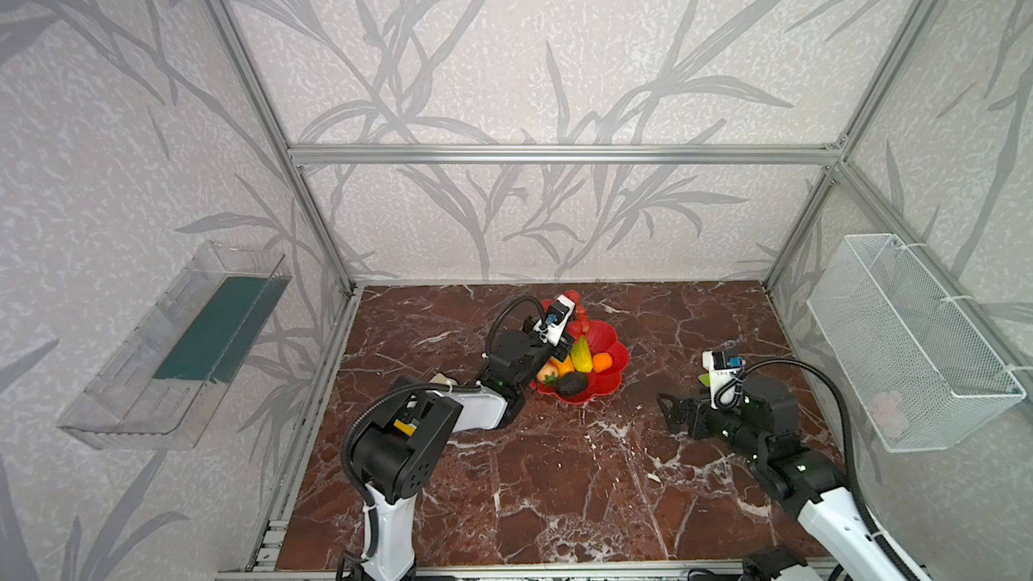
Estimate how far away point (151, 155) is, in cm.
65.1
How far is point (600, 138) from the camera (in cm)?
96.2
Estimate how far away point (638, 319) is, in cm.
116.1
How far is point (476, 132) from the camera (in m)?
0.945
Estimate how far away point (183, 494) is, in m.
0.716
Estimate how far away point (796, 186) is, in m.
1.057
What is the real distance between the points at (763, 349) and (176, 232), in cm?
121.6
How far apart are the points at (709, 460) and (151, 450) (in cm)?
96.8
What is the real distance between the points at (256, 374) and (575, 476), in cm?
67.6
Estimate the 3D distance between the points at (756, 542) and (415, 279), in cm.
102.5
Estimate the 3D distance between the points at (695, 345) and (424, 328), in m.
0.686
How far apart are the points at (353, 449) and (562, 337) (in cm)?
40.5
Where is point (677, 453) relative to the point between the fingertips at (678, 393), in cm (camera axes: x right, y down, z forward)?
3.6, 14.5, 12.4
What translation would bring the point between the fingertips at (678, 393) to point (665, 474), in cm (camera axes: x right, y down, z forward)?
0.1, 17.9, 9.4
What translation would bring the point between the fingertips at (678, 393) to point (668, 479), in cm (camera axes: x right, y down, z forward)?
0.8, 18.8, 9.2
